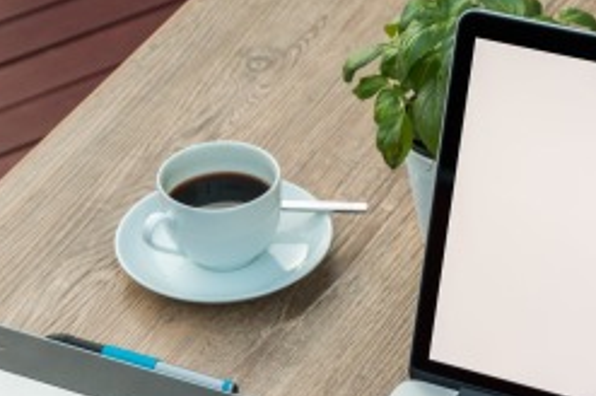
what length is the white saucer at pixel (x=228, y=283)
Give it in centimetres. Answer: It comes to about 13.2cm.
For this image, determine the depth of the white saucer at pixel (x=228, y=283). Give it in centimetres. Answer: Depth: 207.6cm.
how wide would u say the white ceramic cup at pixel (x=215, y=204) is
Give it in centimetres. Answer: Just about 8.3cm.
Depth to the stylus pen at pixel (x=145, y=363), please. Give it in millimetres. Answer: Looks like 2022mm.
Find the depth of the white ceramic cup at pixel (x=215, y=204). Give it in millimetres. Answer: Looks like 2102mm.
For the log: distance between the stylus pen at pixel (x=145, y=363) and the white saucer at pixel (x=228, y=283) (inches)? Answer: It's about 3.5in.
